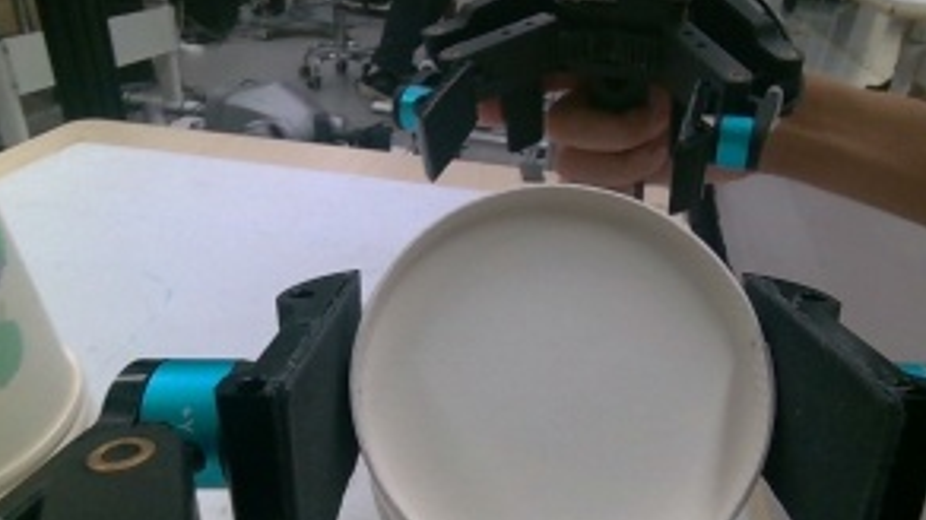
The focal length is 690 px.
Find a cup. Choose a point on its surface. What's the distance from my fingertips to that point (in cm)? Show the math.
Where the fingertips would meet: pixel (547, 362), depth ≈ 11.4 cm
Cup: pixel (559, 388), depth ≈ 8.2 cm
Ahead = object depth − fingertip depth = 8.2 − 11.4 = -3.2 cm
Right of the fingertips ≈ -0.1 cm
Down from the fingertips ≈ 0.1 cm
Straight-line distance = √(ahead² + right² + down²) = √((-3.2)² + (-0.1)² + 0.1²) = 3.2 cm
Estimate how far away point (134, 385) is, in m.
0.077
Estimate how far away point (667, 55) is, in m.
0.240
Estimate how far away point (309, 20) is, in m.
3.983
